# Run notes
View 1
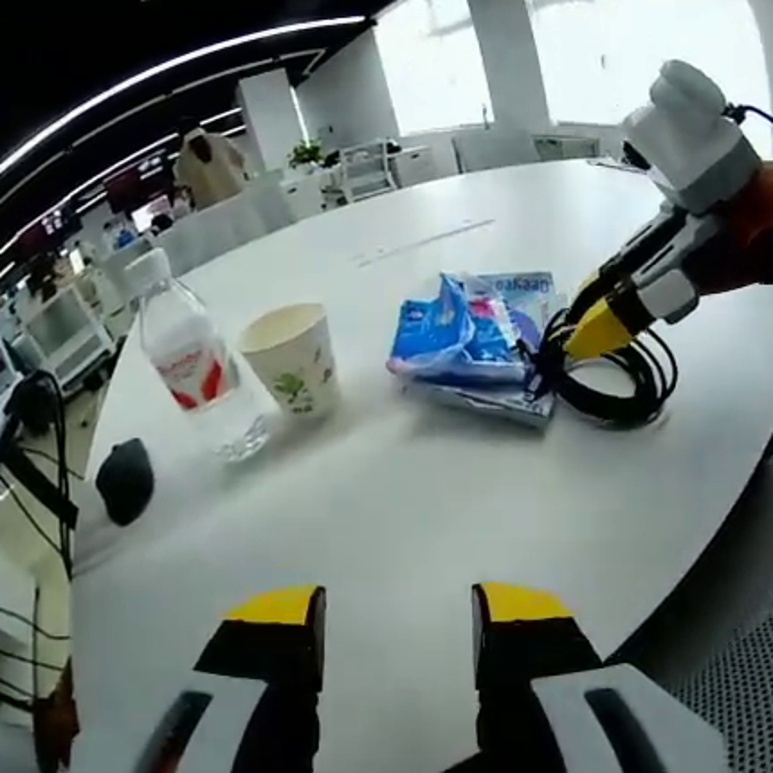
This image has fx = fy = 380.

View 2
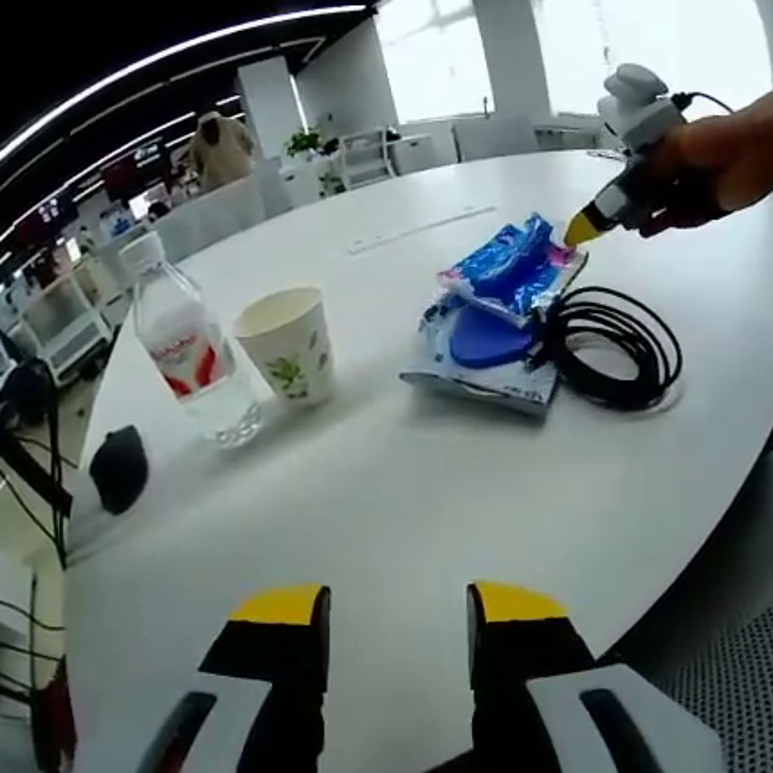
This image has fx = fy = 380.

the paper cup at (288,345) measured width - 2.4 inches
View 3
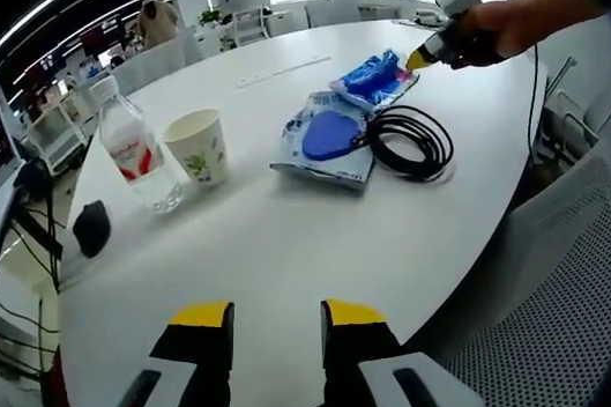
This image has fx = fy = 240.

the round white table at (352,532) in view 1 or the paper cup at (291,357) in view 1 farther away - the paper cup
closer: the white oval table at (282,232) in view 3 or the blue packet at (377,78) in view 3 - the white oval table
